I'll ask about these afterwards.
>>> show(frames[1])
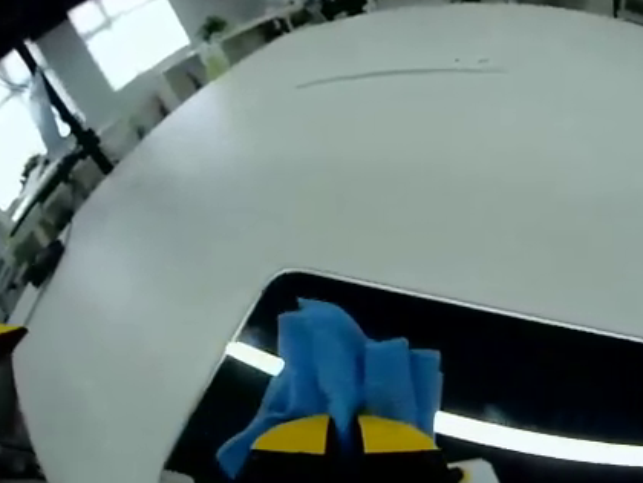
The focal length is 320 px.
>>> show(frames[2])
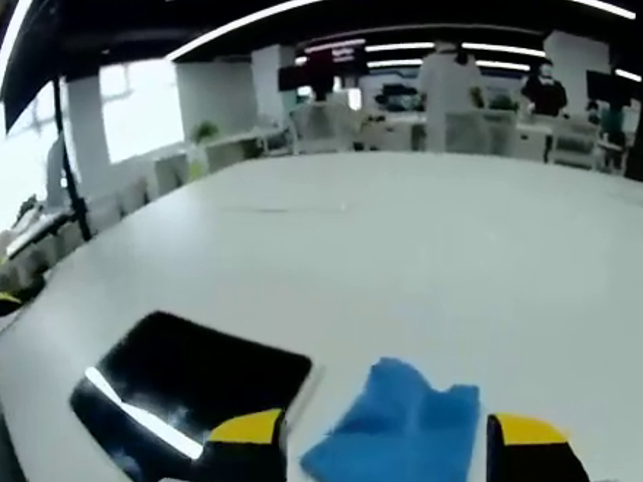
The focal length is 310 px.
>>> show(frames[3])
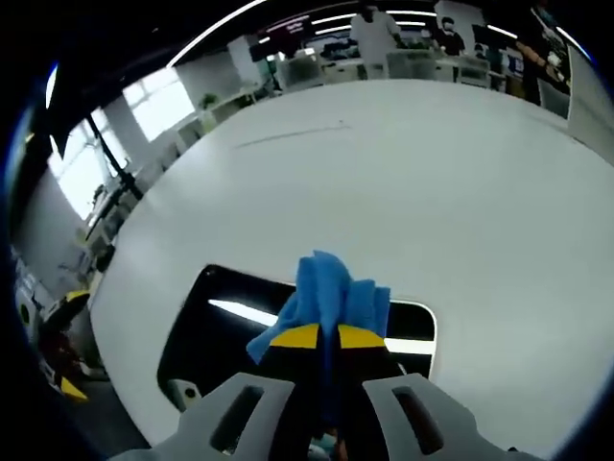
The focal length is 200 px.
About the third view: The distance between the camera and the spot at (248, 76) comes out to 4.085 m.
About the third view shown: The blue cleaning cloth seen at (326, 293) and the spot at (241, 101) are 4.507 m apart.
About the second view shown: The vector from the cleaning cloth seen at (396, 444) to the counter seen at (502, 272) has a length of 0.238 m.
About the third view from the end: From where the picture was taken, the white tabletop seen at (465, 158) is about 0.217 m away.
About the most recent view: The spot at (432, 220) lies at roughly 0.169 m from the camera.
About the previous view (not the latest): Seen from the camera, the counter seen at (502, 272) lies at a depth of 0.298 m.
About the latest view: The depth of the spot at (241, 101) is 3.286 m.
